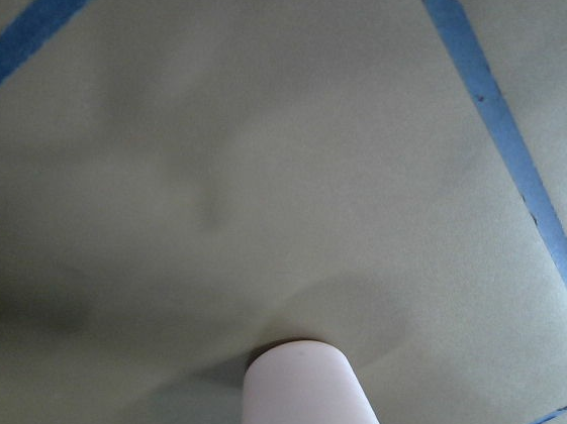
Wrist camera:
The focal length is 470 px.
Operator: I'd like to know the distance between the surface at column 232, row 12 and the surface at column 269, row 146. In cm, please.
Robot: 4.9 centimeters
Operator: I'd like to know the distance between the surface at column 16, row 117 and the surface at column 446, row 297. In cm, please.
Robot: 20.7 centimeters
Operator: I'd like to know the distance between the surface at column 225, row 24 and the surface at column 564, row 116. In cm, please.
Robot: 13.6 centimeters
Operator: Does the surface at column 269, row 146 lie beyond 40 centimeters of the camera?
Robot: no
